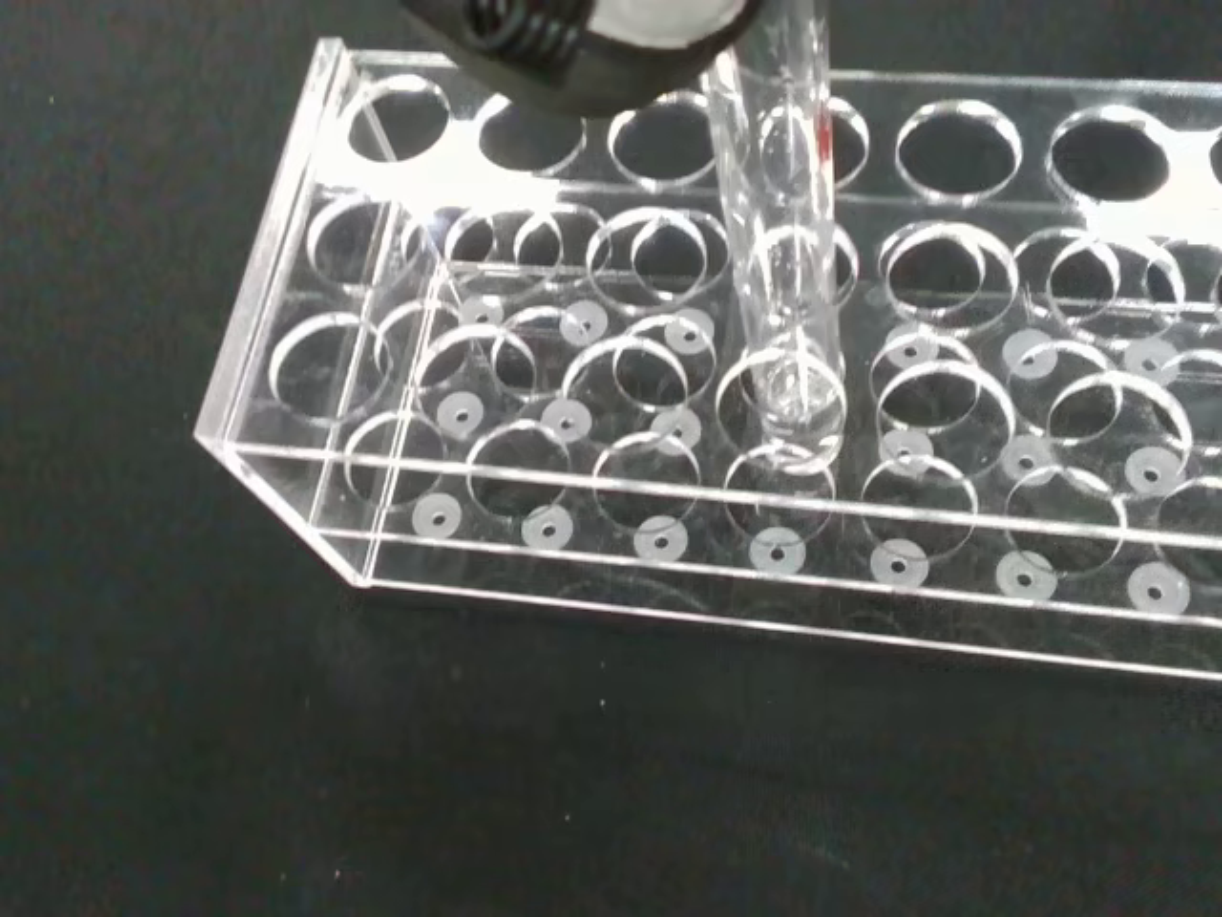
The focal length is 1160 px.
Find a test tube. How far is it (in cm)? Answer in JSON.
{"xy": [770, 81], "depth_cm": 14.1}
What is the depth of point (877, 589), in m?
0.233
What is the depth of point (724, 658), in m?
0.232
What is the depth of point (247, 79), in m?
0.311
